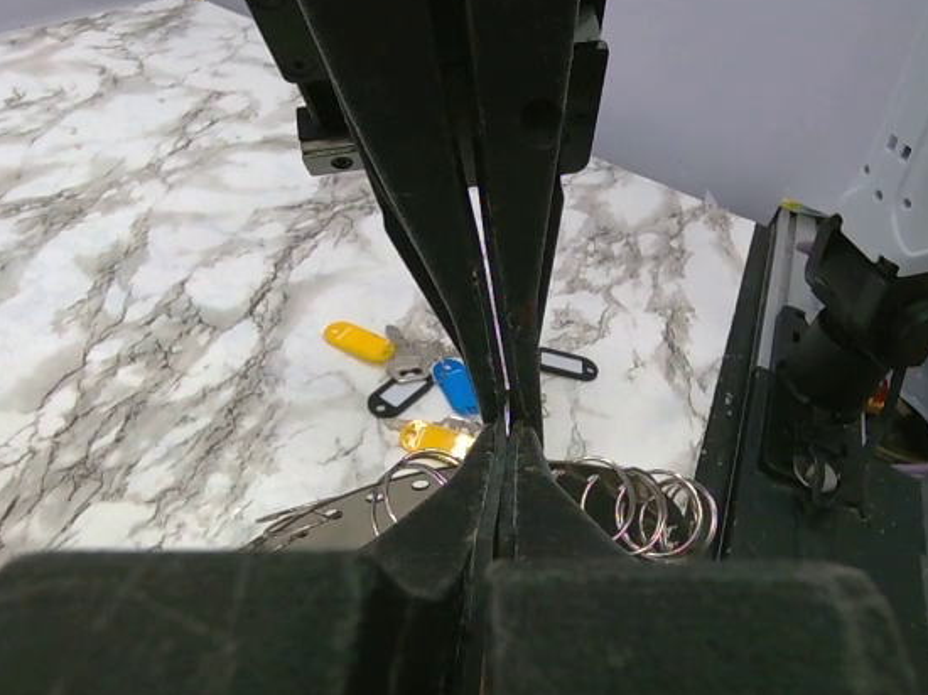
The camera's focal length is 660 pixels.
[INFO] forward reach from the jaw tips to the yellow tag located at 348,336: 8 in
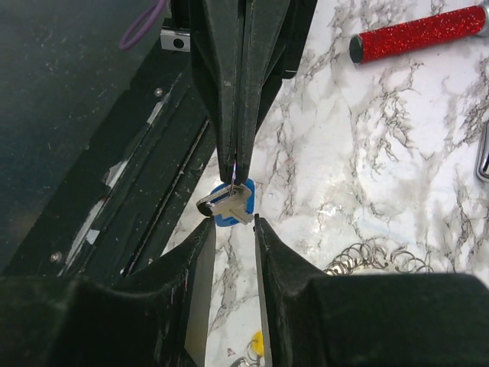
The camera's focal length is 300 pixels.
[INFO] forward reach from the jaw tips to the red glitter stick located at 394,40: 13 in
